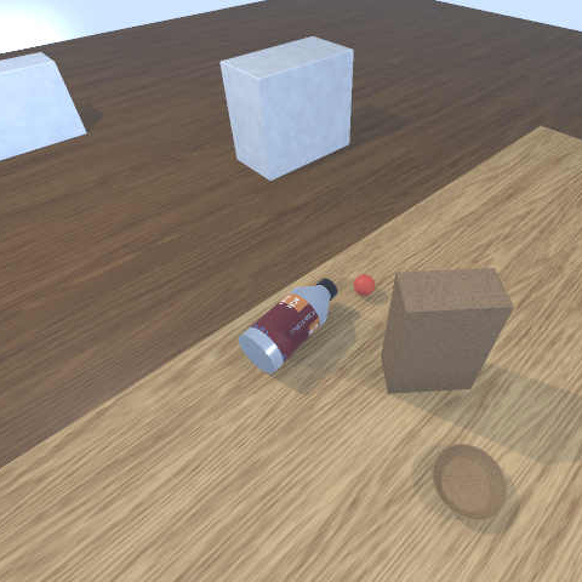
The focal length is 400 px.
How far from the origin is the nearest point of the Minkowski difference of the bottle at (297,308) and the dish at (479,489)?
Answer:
Roughly 19.6cm
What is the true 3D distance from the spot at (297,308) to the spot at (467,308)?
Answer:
Roughly 20.6cm
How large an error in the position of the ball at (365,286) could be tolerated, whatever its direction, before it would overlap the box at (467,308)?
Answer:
Roughly 9.8cm
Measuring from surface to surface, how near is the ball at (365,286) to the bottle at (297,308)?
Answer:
Roughly 3.3cm
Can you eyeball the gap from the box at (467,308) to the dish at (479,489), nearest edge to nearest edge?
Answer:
Roughly 6.9cm
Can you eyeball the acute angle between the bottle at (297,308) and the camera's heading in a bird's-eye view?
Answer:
Roughly 46 degrees
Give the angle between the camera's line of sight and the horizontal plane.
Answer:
Roughly 47 degrees
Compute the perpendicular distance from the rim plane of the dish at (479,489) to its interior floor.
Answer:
Roughly 1.0cm
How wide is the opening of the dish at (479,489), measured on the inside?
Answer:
Roughly 7.0cm
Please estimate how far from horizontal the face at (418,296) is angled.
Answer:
Roughly 0 degrees
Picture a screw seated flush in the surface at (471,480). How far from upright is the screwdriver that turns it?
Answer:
Roughly 0 degrees
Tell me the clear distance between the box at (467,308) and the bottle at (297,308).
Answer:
Roughly 8.1cm
